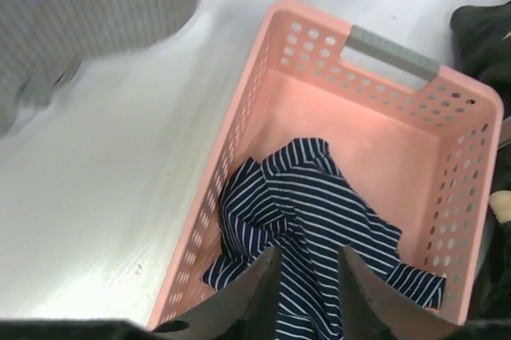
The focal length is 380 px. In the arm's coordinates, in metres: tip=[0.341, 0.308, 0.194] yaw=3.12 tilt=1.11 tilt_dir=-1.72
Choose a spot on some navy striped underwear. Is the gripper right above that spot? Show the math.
Navy striped underwear: at (310, 219)
Going straight down, the gripper lands at: (255, 273)
Offset right in the picture ~ 0.031 m
Offset up in the picture ~ 0.037 m
Picture right, in the arm's axes = (cos(yaw), sin(yaw)) = (cos(3.12), sin(3.12)) = (-1.000, 0.022)
Picture up, in the arm's axes = (-sin(yaw), cos(yaw)) = (-0.022, -1.000)
Move = offset right * picture right + offset up * picture up = 0.031 * (-1.000, 0.022) + 0.037 * (-0.022, -1.000) = (-0.032, -0.036) m
Goal = tip + move = (0.341, 0.308) + (-0.032, -0.036) = (0.309, 0.272) m
Length of the move = sqrt((-0.032)**2 + (-0.036)**2) = 0.048 m
Lined up (within 0.02 m)? 0.048 >= 0.02, so no
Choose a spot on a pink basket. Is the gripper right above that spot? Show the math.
Pink basket: at (468, 96)
Going straight down, the gripper lands at: (255, 273)
Offset right in the picture ~ 0.166 m
Offset up in the picture ~ 0.147 m
Picture right, in the arm's axes = (cos(yaw), sin(yaw)) = (cos(3.12), sin(3.12)) = (-1.000, 0.022)
Picture up, in the arm's axes = (-sin(yaw), cos(yaw)) = (-0.022, -1.000)
Move = offset right * picture right + offset up * picture up = 0.166 * (-1.000, 0.022) + 0.147 * (-0.022, -1.000) = (-0.169, -0.143) m
Goal = tip + move = (0.341, 0.308) + (-0.169, -0.143) = (0.172, 0.165) m
Length of the move = sqrt((-0.169)**2 + (-0.143)**2) = 0.221 m
Lined up (within 0.02 m)? 0.221 >= 0.02, so no
